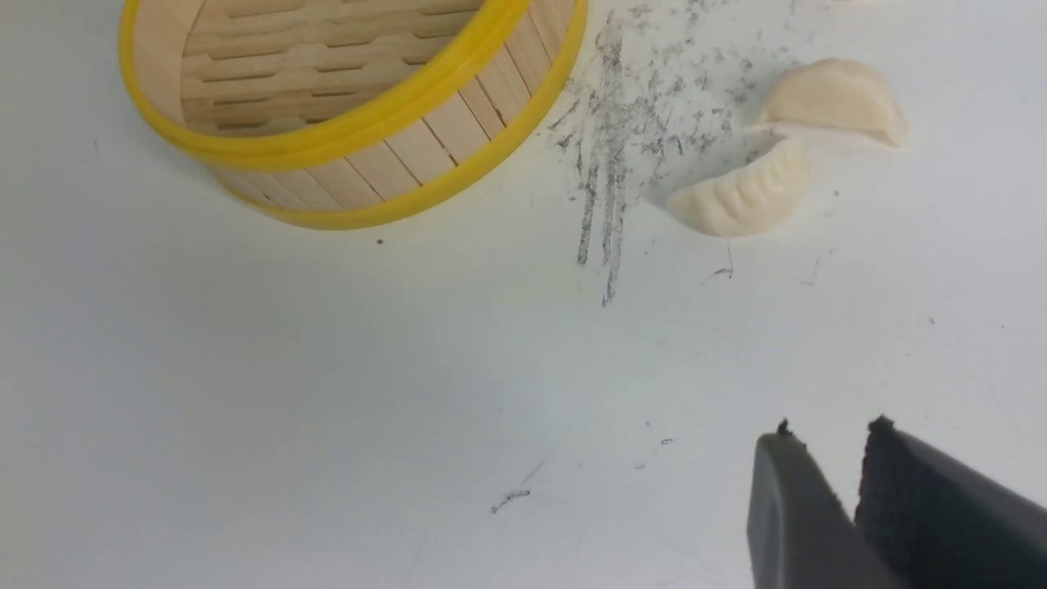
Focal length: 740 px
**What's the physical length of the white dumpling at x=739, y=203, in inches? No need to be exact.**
Looks like 2in.

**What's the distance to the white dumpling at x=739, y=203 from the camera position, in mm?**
Looks like 282mm.

